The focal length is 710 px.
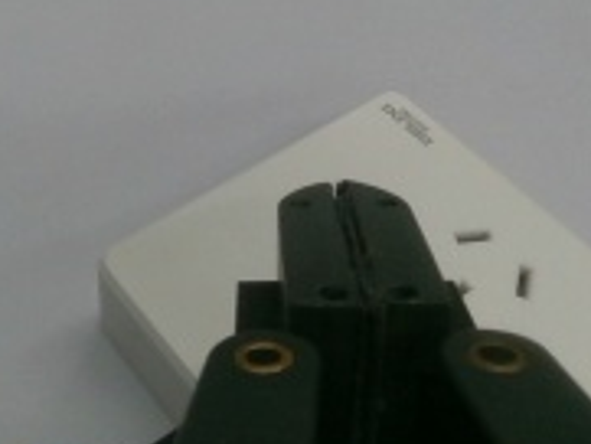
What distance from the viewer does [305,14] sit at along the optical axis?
0.22 m

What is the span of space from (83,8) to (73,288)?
0.317 feet

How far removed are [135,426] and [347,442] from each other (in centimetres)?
7.2

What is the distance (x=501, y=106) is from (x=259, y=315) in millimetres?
149

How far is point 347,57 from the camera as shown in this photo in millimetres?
213

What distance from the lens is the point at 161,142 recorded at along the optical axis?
7.14 inches

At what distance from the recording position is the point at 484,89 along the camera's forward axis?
21.4cm

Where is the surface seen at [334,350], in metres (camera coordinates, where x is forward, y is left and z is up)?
(0.078, -0.004, -0.014)

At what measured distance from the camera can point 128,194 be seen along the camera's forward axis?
0.558 ft

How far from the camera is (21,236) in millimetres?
158

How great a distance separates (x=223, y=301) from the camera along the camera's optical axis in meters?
0.13

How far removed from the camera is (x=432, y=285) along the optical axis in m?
0.08

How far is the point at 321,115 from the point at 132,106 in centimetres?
5.2

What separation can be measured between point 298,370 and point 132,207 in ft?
0.35

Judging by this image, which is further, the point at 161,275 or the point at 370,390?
the point at 161,275

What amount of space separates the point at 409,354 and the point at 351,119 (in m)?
0.09

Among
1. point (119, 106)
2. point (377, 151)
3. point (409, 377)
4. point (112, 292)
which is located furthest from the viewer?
point (119, 106)

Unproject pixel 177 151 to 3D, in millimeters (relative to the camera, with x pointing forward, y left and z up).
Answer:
(180, 30, 18)

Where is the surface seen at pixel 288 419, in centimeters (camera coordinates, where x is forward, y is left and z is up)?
(6.3, 0.1, -1.7)

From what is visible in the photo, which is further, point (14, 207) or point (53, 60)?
point (53, 60)

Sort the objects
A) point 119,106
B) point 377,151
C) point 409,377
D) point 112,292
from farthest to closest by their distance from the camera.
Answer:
1. point 119,106
2. point 377,151
3. point 112,292
4. point 409,377

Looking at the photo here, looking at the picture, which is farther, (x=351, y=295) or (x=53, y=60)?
(x=53, y=60)

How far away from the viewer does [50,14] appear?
0.20 m
